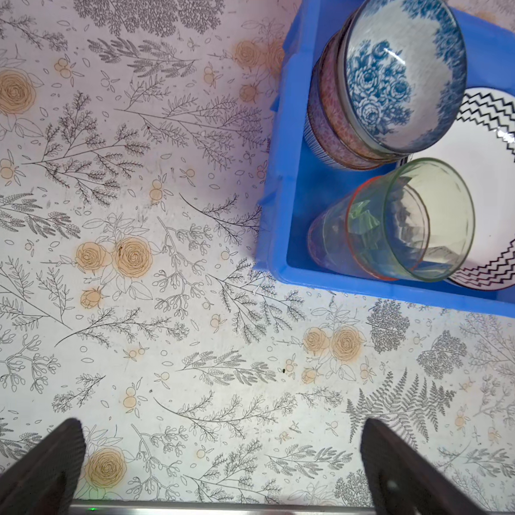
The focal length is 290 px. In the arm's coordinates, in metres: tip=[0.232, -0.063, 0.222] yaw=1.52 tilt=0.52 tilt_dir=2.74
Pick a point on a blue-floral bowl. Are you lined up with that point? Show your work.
Blue-floral bowl: pixel (401, 63)
Spot straight below the gripper: (182, 326)
Offset right in the picture ≈ 0.194 m
Offset up in the picture ≈ 0.232 m
Picture right, in the arm's axes = (cos(yaw), sin(yaw)) = (cos(1.52), sin(1.52)) = (0.051, 0.999)
Picture up, in the arm's axes = (-sin(yaw), cos(yaw)) = (-0.999, 0.051)
Move = offset right · picture right + offset up · picture up = 0.194 · (0.051, 0.999) + 0.232 · (-0.999, 0.051) = (-0.222, 0.206) m
New position = tip + move = (0.232, -0.063) + (-0.222, 0.206) = (0.010, 0.143) m
Length of the move = √((-0.222)² + 0.206²) = 0.303 m
Lined up (within 0.02 m)? 0.303 ≥ 0.02, so no
